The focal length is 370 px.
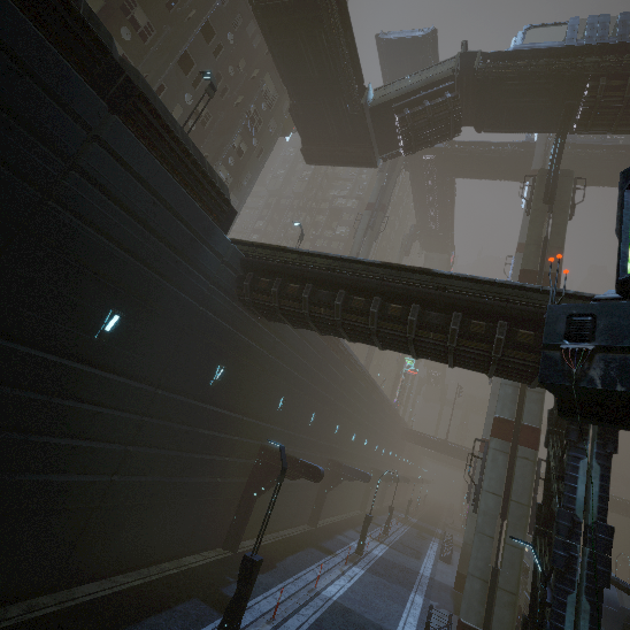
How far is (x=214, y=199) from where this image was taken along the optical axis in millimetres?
13948

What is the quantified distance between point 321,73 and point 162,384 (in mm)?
20358

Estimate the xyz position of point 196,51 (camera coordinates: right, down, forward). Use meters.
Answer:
(-7.37, -16.48, 22.54)

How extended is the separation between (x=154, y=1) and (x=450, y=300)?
24.4m

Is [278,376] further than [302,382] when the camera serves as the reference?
No

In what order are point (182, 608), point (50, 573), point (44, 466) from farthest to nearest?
point (182, 608) → point (50, 573) → point (44, 466)

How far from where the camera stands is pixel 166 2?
2172 centimetres

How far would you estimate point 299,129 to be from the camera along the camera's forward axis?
2721cm

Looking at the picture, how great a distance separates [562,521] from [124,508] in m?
13.1

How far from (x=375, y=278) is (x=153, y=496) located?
435 inches

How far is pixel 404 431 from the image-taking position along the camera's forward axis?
62.4 metres

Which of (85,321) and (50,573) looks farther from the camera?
(50,573)

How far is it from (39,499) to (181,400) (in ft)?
15.3

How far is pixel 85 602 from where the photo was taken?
1132 centimetres

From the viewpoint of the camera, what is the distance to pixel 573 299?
1003 centimetres

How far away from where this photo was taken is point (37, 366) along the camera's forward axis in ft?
30.7

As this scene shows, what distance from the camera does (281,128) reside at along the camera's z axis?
3355 cm

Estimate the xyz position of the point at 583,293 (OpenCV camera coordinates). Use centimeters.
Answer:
(733, -59, 960)

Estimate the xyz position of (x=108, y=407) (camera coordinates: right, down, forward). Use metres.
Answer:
(-6.15, 2.75, 11.61)

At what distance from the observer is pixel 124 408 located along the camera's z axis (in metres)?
11.9

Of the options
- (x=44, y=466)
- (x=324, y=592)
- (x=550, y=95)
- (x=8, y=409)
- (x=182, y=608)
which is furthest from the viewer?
(x=550, y=95)

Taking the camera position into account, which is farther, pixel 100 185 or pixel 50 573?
pixel 50 573

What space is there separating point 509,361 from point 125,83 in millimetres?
13597
